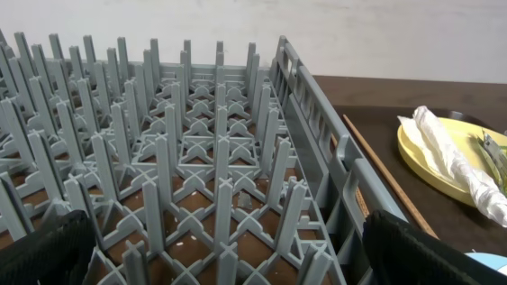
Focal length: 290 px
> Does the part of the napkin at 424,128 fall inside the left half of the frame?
no
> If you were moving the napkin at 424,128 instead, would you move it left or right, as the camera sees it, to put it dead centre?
left
